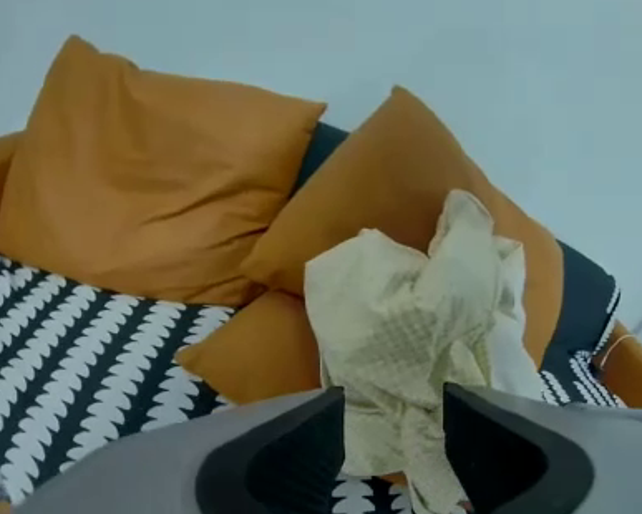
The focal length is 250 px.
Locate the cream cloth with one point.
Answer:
[415, 335]

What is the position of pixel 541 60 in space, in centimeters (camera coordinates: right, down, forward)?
(44.0, -44.2, 32.1)

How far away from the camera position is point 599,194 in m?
0.403

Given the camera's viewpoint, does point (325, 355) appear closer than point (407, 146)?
Yes

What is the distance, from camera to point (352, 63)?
42.5 centimetres

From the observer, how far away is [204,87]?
33.8cm

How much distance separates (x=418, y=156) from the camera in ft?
1.009

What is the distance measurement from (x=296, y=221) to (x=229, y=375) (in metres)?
0.170

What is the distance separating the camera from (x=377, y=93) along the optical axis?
442 millimetres

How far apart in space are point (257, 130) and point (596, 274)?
0.928 meters

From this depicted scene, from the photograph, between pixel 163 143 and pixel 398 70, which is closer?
pixel 163 143

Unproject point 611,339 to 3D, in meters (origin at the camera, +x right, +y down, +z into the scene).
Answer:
(0.883, 0.265, 0.428)

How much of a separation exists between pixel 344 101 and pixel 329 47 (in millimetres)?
116

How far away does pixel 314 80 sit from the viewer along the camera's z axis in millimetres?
453

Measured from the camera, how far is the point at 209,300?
1.197 feet

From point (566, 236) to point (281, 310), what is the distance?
2.434 feet

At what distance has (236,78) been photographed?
475 mm

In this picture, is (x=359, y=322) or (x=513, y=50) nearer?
(x=359, y=322)
